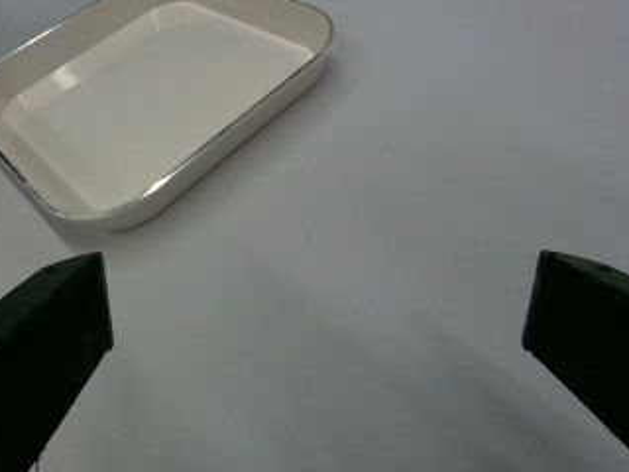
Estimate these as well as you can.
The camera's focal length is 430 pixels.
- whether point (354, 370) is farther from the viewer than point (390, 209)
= Nope.
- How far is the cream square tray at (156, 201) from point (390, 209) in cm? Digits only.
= 8.6
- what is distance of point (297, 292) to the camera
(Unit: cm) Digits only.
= 14.1
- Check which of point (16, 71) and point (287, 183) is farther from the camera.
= point (16, 71)
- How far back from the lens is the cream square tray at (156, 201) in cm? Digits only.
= 15.4
